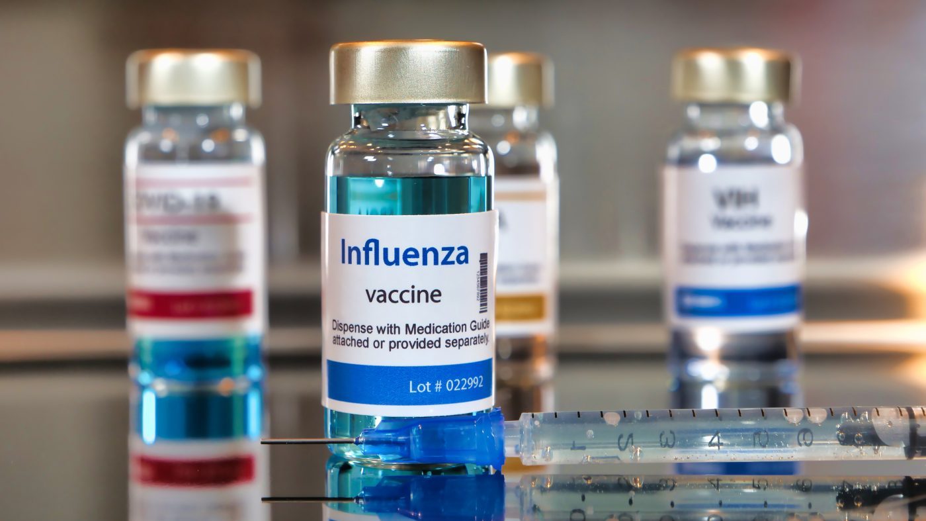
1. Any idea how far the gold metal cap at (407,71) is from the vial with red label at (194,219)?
0.082 m
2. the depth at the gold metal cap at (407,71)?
0.232 m
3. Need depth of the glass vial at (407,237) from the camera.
0.233 m
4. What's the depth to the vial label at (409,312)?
0.234 m
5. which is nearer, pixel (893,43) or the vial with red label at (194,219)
the vial with red label at (194,219)
